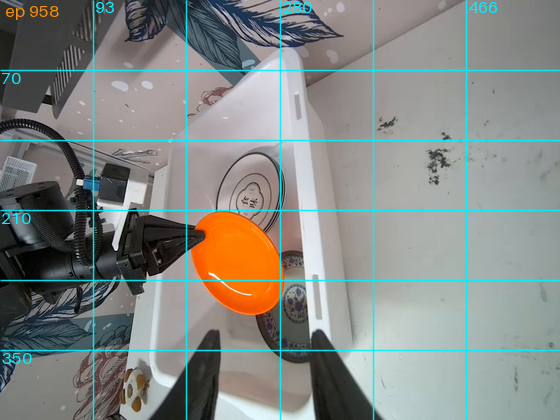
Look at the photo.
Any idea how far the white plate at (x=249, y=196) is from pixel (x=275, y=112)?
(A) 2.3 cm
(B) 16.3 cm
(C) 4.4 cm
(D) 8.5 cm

B

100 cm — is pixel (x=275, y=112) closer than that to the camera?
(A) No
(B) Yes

B

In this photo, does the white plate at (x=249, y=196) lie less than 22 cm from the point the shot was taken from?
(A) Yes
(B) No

B

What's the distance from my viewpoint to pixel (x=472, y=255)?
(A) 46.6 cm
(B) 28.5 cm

B

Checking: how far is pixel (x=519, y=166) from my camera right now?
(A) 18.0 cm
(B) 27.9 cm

B

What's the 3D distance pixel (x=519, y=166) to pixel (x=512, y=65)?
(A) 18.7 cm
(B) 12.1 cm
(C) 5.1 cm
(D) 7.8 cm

B

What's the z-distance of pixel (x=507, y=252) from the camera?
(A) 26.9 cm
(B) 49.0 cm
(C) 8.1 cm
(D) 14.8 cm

A

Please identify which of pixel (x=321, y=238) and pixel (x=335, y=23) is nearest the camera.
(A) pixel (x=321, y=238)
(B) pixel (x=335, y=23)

A

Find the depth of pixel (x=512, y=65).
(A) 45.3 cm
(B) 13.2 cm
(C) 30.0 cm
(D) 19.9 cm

C

